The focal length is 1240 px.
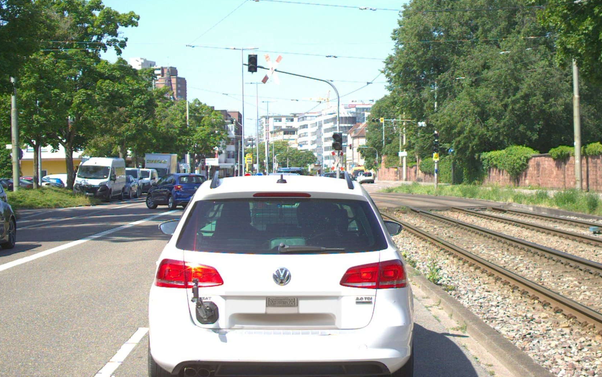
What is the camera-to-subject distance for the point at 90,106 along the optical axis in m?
71.6

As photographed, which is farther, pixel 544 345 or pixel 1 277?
pixel 1 277

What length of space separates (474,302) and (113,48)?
6272 cm

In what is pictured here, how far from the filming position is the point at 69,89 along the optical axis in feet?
204

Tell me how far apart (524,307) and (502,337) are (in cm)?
305

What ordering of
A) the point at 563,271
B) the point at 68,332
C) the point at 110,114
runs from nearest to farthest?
the point at 68,332 → the point at 563,271 → the point at 110,114

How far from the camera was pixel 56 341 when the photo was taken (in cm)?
1061

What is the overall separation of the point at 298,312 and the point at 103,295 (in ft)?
25.9

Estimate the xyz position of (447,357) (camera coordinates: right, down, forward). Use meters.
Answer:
(1.17, 1.33, 9.82)

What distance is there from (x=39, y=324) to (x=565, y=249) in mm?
13479

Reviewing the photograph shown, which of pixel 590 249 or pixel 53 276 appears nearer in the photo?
pixel 53 276

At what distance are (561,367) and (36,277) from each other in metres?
9.74

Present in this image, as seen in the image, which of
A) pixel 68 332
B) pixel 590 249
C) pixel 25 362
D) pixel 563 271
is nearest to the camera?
pixel 25 362

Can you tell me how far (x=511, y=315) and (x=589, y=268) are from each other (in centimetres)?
666

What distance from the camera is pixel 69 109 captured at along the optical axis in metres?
63.5

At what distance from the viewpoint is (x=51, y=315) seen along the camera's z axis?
41.1 feet

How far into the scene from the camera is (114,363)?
31.0ft

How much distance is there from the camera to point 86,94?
70178mm

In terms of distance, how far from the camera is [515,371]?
9.35 metres

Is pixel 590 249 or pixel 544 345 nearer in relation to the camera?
pixel 544 345

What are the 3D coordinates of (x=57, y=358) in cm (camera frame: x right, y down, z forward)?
(-191, 132, 972)

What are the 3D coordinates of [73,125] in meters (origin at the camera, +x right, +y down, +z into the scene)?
(-13.24, -3.60, 72.00)

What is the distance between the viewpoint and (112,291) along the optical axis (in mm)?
14979
